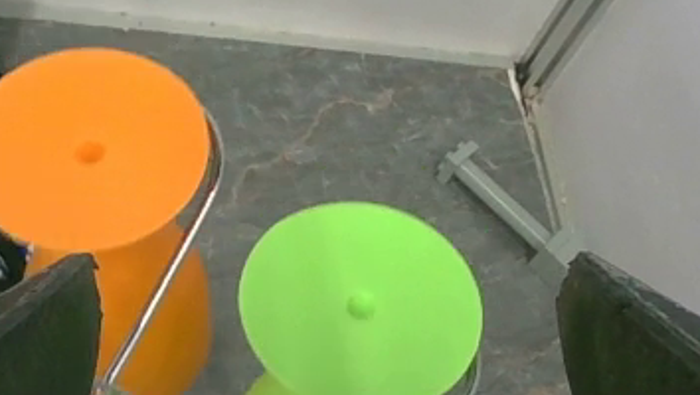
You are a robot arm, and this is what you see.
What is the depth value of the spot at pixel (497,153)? 76.3cm
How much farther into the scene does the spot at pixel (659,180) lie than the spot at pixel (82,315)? 53.4cm
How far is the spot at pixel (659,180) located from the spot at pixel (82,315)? 60.6cm
